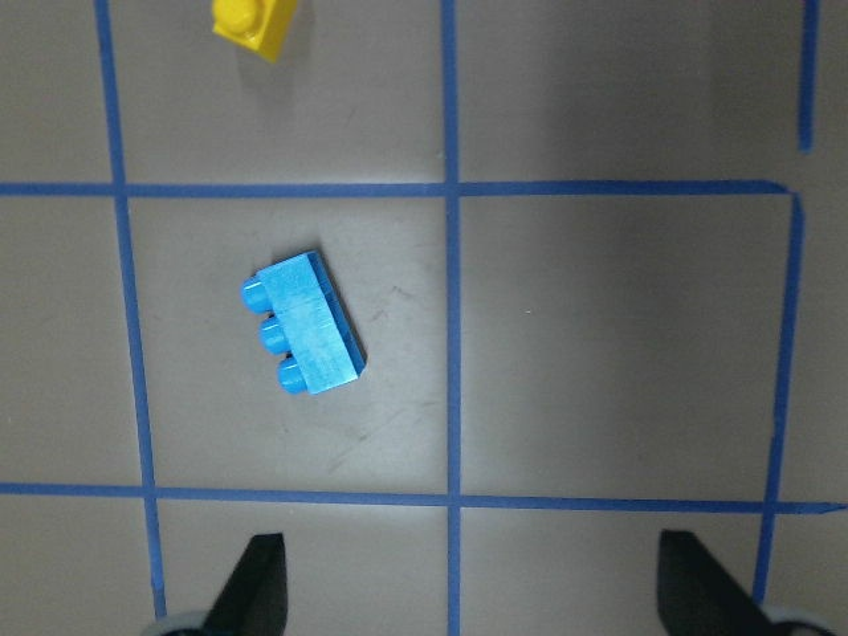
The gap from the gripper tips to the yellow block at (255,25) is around 0.349 meters.
